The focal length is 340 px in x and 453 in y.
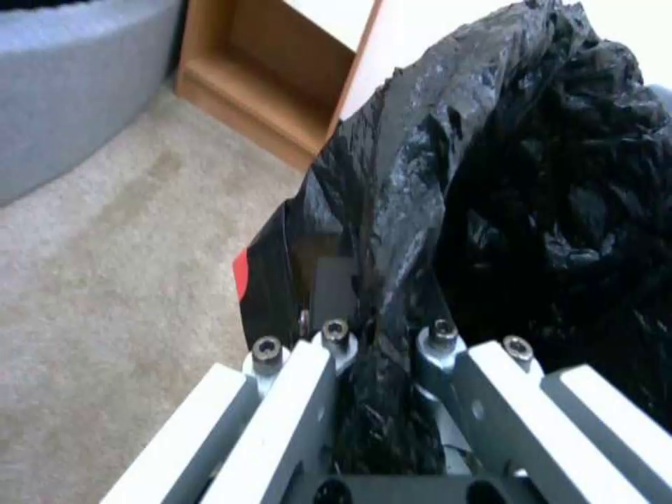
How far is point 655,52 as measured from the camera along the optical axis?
3.328 feet

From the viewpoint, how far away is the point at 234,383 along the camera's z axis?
3.27 inches

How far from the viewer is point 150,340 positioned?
1.516 feet

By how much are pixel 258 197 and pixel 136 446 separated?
47.3 centimetres

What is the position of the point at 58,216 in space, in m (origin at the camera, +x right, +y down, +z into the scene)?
(-0.415, -0.039, 0.504)

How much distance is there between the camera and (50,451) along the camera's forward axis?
345 mm

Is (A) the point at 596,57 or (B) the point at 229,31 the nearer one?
(A) the point at 596,57

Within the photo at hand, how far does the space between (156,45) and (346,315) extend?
0.793m

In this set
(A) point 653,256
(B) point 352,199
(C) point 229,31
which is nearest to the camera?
(B) point 352,199

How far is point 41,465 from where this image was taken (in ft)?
1.100

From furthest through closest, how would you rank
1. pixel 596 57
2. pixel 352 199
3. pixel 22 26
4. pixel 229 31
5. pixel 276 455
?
pixel 229 31, pixel 22 26, pixel 596 57, pixel 352 199, pixel 276 455

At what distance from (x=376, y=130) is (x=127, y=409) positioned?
16.34 inches

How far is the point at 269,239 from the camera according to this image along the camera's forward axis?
0.501ft

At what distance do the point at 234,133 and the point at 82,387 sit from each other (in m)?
0.608

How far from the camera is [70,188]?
1.784ft

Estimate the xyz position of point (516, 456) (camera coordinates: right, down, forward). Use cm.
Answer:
(3.7, 3.2, 7.0)

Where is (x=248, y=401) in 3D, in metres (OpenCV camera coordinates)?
(-0.022, 0.028, 0.086)

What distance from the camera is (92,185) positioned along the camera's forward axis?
56.8 cm

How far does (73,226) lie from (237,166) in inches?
14.23

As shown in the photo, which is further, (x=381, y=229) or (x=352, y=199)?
(x=352, y=199)

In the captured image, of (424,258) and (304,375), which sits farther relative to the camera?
(424,258)

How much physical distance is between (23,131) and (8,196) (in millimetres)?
77

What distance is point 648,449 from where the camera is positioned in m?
0.063
